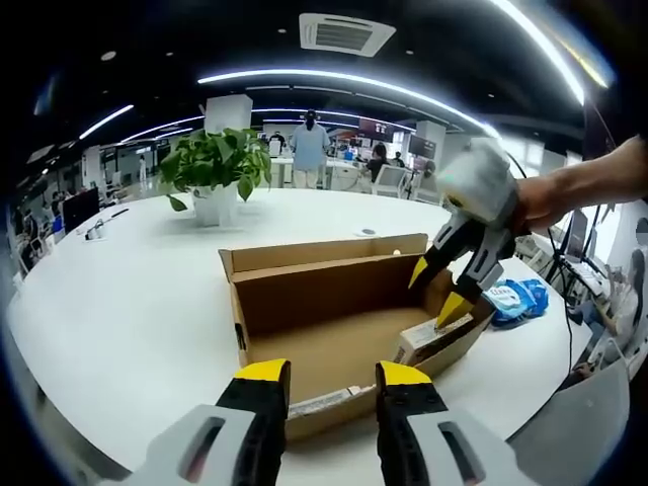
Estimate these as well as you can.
Operator: What's the length of the vector from the blue packet seen at (515,300) to the shoe box seen at (335,324)? Give it in inches. No need to be exact. Reply in plain English.
Robot: Around 15 in, point to point.
Operator: How far is the point at (176,324) away from the point at (489,397)? Give it in inches. No need to be exact. Reply in plain English.
Robot: That's roughly 18 in.
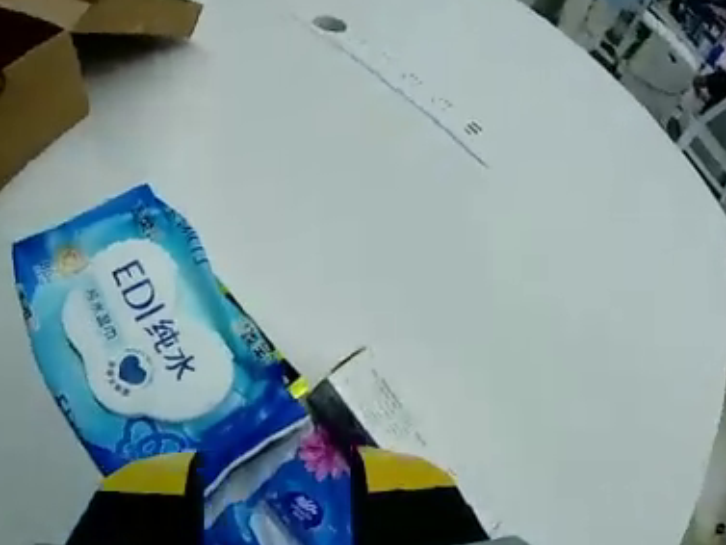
Operator: What's the length of the vector from the point at (405,103) to the small white box seen at (380,399)? Give it in inches. No need to be exact. Reply in plain English.
Robot: Around 12 in, point to point.
Operator: How far is the point at (295,376) away from the point at (245,303)? Give it in inches. No need to be exact. Reply in plain English.
Robot: That's roughly 2 in.
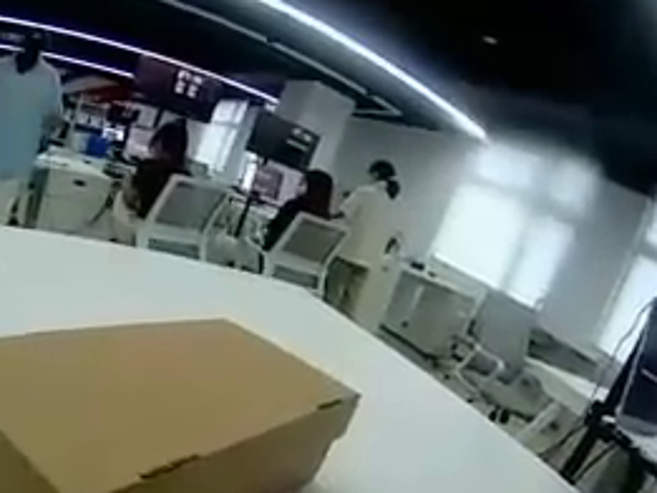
Operator: What's the length of the vector from the point at (351,44) to the box seen at (127,456)? Give it in inches. No need to be exact. Reply in plain English.
Robot: Around 183 in, point to point.
Operator: How far is the point at (469,481) away from the point at (509,308)? Give it in inches. No need to be exact. Reply in plain English.
Robot: That's roughly 117 in.
